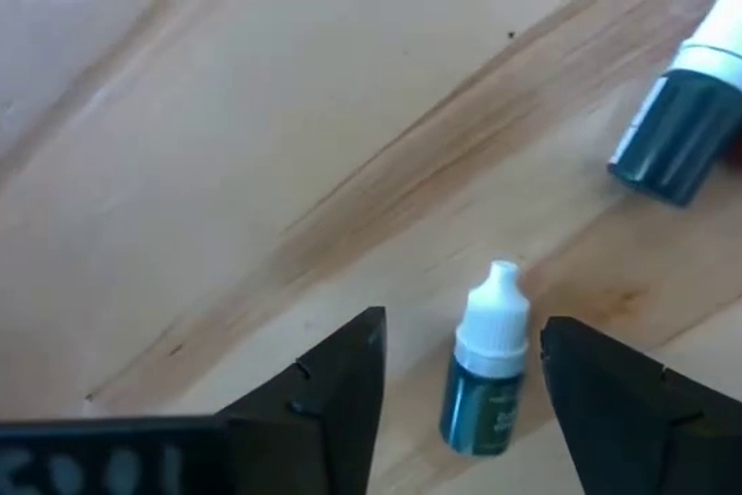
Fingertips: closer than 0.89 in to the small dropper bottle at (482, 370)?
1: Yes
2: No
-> 1
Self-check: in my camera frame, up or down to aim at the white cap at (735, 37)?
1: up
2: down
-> 1
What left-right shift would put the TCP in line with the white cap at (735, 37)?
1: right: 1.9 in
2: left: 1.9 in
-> 1
